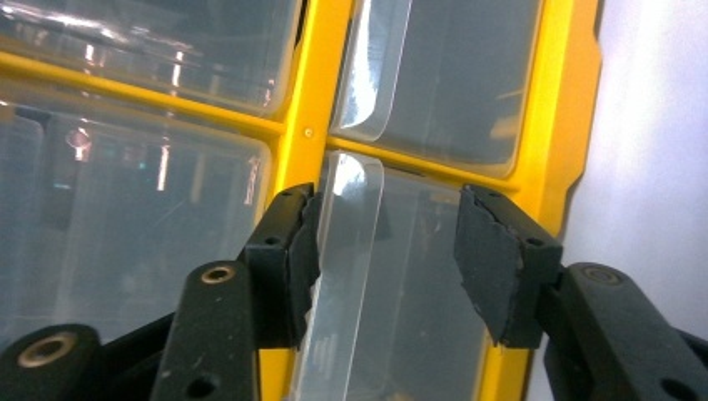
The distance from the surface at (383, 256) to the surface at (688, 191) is 0.10 meters.
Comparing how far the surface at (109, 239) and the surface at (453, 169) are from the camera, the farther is the surface at (453, 169).
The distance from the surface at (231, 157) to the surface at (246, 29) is 0.04 meters.
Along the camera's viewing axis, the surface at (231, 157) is 0.10 meters out.
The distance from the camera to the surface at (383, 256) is 0.12 meters.
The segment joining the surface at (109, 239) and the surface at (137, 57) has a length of 0.05 meters.
